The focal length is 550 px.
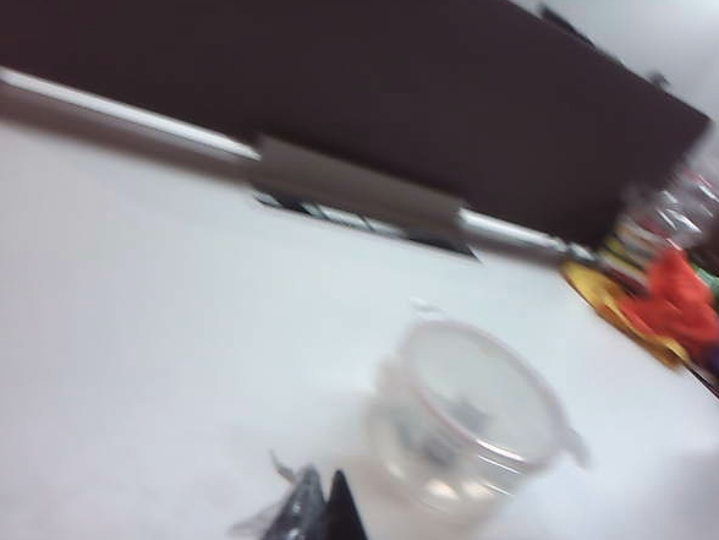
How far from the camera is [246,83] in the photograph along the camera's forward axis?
2.378ft

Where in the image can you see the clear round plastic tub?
[475,419]

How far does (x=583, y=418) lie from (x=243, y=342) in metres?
0.40

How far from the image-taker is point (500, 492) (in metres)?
0.46

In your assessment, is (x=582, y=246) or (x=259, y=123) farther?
(x=582, y=246)

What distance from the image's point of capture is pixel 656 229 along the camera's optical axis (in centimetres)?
98.5

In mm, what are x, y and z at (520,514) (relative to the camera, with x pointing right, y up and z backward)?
(135, -206, -464)

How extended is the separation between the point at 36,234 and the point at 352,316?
0.30 m

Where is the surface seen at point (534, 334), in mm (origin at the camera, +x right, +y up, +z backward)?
(240, -89, -749)

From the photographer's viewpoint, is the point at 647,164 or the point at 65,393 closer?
the point at 65,393

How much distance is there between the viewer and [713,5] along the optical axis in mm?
2175

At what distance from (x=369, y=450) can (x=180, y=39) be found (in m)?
0.53

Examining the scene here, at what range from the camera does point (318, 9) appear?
68.5cm

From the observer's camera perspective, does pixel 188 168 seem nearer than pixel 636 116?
Yes

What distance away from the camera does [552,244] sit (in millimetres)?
1067

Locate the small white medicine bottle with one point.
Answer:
(434, 436)

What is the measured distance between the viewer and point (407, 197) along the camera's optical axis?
0.88m

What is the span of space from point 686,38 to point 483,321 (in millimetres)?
2186

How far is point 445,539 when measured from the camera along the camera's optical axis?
40.9 cm
